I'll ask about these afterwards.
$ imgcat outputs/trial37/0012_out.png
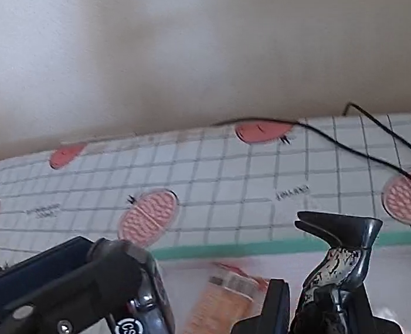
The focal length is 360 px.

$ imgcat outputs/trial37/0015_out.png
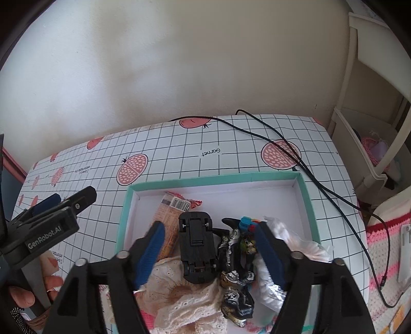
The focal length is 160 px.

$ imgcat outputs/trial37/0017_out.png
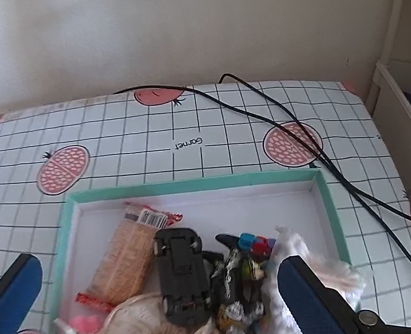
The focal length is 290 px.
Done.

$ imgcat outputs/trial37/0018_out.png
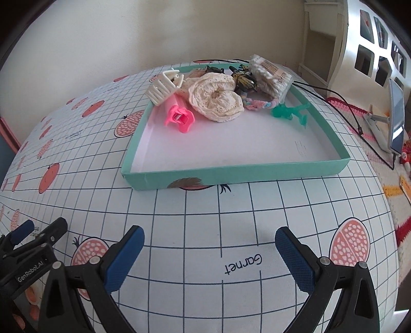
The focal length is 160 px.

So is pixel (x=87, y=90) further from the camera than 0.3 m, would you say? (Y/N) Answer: Y.
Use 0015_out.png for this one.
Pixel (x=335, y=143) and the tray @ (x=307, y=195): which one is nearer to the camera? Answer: That's the tray @ (x=307, y=195).
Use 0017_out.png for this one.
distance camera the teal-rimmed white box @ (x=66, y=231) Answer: About 0.219 m from the camera.
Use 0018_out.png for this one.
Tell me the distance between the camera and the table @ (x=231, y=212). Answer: Around 0.131 m.
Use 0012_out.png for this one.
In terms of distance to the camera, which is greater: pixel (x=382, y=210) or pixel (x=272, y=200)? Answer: Pixel (x=272, y=200) is the farther one.
